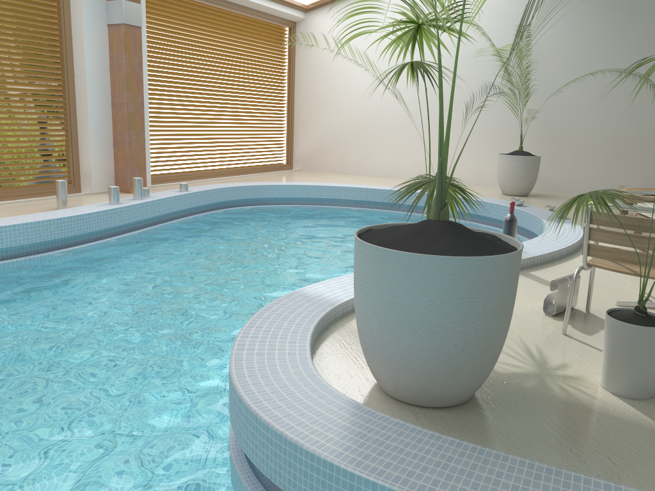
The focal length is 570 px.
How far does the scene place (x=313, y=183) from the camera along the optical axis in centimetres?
903

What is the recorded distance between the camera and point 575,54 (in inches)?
365

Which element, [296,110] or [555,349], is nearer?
[555,349]

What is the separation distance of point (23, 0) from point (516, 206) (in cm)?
659

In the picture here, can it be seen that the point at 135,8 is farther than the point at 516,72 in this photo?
No

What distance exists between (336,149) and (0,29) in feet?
21.1

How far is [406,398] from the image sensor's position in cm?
222

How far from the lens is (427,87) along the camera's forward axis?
1054 centimetres

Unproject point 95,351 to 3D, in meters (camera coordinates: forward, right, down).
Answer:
(3.25, -1.33, 0.61)

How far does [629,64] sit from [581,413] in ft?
27.7

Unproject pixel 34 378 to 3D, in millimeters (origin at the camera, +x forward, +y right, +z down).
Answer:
(2906, -1499, 680)

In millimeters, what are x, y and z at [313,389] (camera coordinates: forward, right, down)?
(2173, -55, 550)

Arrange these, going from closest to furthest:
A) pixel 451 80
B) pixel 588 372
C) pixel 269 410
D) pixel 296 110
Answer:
pixel 269 410
pixel 588 372
pixel 451 80
pixel 296 110

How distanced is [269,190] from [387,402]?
22.1 ft

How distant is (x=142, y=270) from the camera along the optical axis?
16.3 ft

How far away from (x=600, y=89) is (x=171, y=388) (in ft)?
28.9

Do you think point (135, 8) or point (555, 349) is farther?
point (135, 8)

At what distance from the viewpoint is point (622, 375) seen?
236 centimetres

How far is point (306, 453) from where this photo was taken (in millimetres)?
1786

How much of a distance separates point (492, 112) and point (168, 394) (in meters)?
8.72

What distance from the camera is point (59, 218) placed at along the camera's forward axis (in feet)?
17.9

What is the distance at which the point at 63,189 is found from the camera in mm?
6279

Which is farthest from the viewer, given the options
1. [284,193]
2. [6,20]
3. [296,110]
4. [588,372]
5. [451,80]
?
[296,110]
